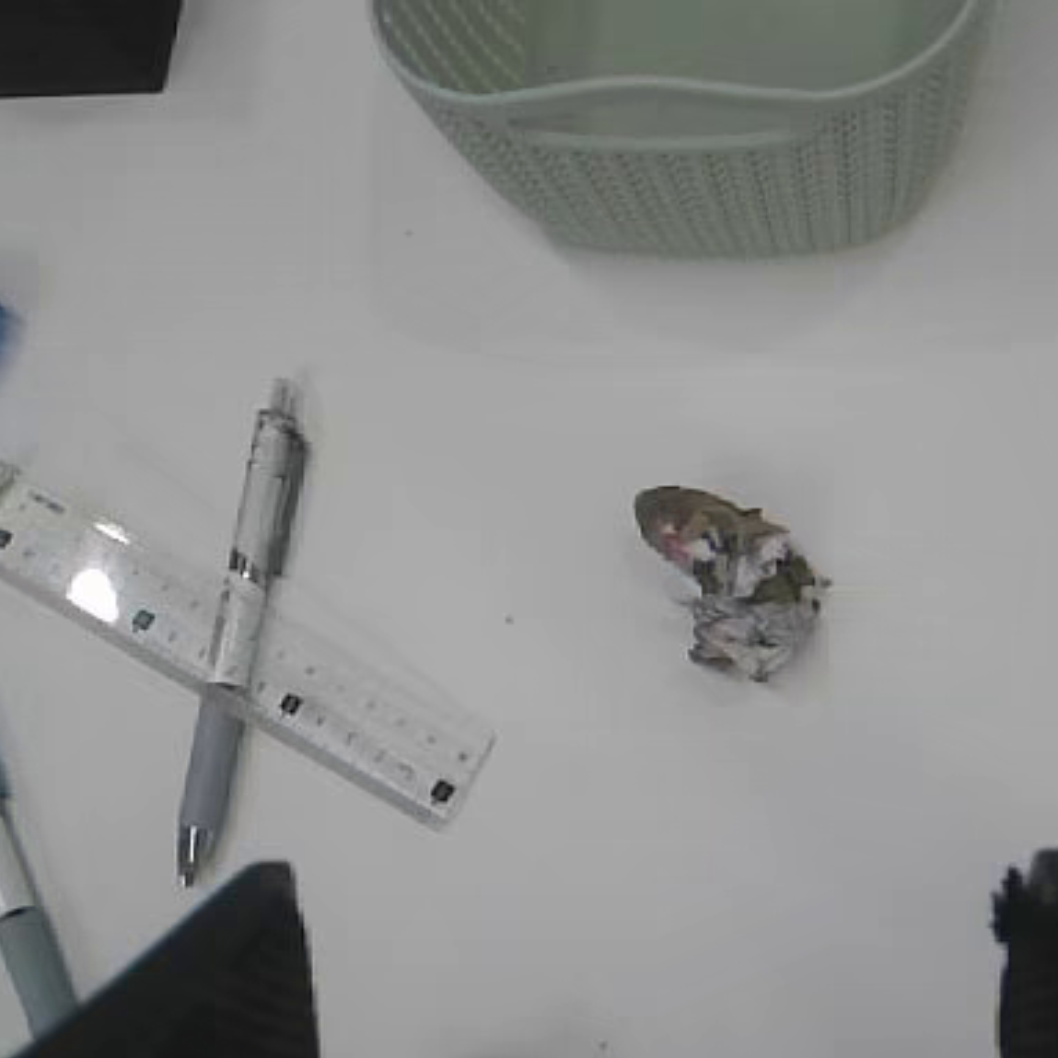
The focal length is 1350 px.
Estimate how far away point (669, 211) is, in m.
0.36
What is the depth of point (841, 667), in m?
0.36
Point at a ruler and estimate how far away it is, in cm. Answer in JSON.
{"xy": [377, 730], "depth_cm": 37.8}
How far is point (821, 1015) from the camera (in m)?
0.34
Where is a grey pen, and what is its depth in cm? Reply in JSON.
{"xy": [280, 448], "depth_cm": 40.2}
